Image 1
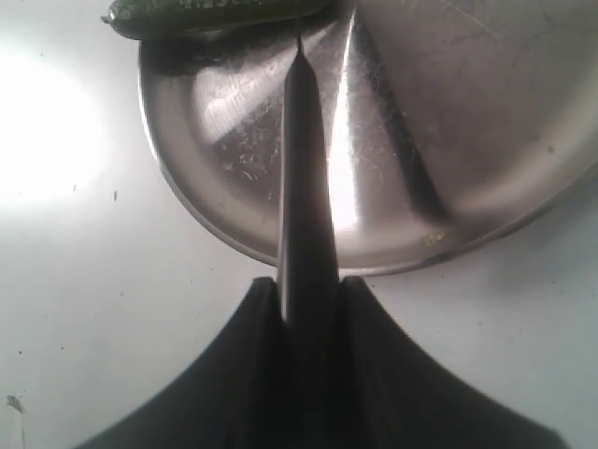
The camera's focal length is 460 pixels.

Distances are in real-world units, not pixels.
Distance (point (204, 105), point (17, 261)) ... 173mm.
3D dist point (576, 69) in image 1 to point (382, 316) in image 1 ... 137mm.
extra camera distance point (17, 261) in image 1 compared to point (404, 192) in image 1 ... 117mm.
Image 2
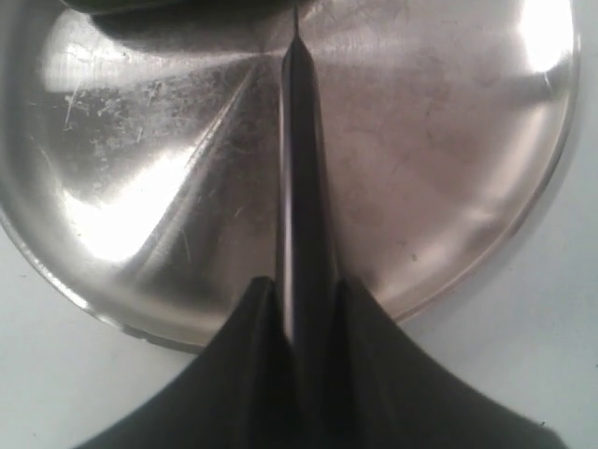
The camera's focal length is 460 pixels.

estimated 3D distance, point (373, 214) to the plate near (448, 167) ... 38mm.
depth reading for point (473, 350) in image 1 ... 171mm.
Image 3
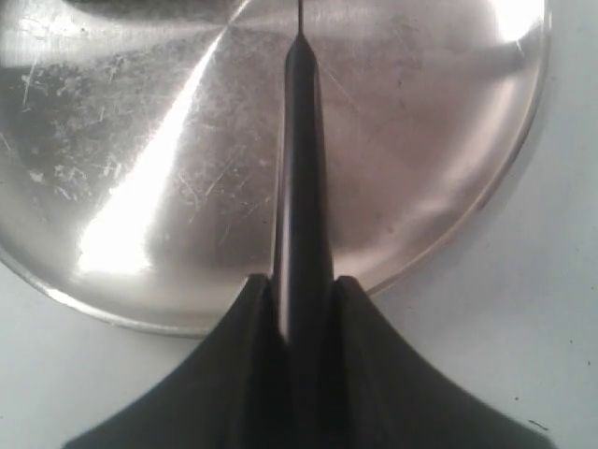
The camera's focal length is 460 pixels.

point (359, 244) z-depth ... 184mm.
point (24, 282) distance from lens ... 190mm.
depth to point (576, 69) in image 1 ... 172mm.
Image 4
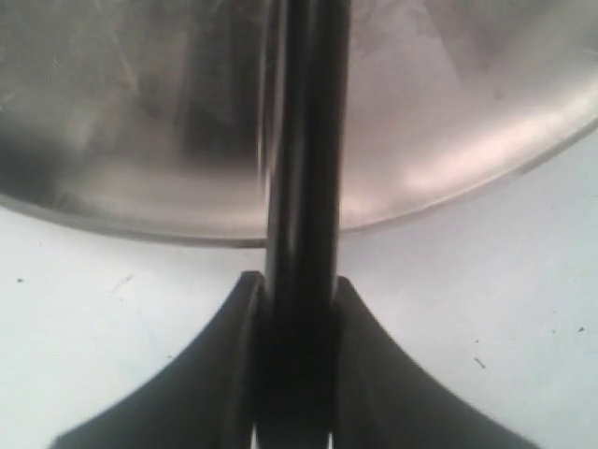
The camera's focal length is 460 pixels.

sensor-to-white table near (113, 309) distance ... 138mm.
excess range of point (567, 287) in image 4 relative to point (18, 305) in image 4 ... 24mm.
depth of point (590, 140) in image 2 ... 194mm.
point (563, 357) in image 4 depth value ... 172mm.
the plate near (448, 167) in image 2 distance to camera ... 192mm.
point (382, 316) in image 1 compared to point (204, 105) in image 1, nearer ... Point (382, 316) in image 1.
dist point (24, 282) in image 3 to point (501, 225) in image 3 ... 194mm.
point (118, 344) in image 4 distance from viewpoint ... 144mm.
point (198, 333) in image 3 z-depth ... 177mm.
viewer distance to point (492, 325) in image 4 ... 161mm.
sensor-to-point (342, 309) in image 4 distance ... 99mm.
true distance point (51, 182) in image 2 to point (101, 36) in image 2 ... 68mm.
